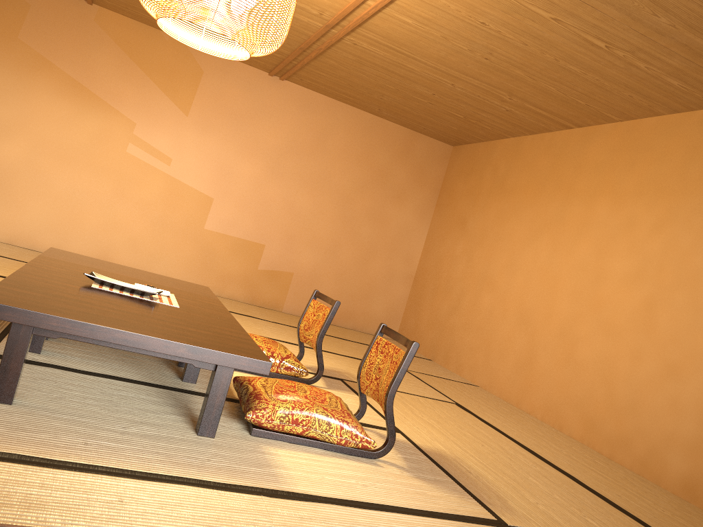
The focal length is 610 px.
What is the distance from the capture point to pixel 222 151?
656 cm

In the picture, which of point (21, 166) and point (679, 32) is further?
point (21, 166)

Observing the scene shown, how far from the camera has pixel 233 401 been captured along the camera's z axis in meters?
2.90

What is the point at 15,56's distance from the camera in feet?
19.0

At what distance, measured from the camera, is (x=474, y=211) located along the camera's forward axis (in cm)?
665

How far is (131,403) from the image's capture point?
2.45 m

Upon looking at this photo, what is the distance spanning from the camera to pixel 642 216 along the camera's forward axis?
4468mm

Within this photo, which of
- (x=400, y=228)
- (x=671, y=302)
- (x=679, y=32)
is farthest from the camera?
(x=400, y=228)

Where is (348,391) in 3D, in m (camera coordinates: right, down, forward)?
(-0.02, 0.74, 3.86)

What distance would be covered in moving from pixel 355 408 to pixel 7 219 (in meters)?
4.40

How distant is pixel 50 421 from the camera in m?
2.05

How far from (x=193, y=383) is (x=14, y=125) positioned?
428 cm

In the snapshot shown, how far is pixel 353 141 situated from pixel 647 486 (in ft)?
15.6

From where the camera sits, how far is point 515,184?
238 inches

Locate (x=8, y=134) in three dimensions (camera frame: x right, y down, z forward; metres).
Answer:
(-3.31, -1.36, 5.87)

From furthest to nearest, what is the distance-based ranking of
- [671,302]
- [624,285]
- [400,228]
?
1. [400,228]
2. [624,285]
3. [671,302]

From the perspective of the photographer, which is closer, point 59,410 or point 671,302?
point 59,410

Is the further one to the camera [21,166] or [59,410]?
[21,166]

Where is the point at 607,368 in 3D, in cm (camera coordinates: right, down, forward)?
(185, 67, 440)

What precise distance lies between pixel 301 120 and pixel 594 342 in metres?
3.96

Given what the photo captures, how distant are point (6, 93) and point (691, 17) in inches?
226

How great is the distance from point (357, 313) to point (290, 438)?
15.8 feet

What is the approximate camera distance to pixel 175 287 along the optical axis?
141 inches
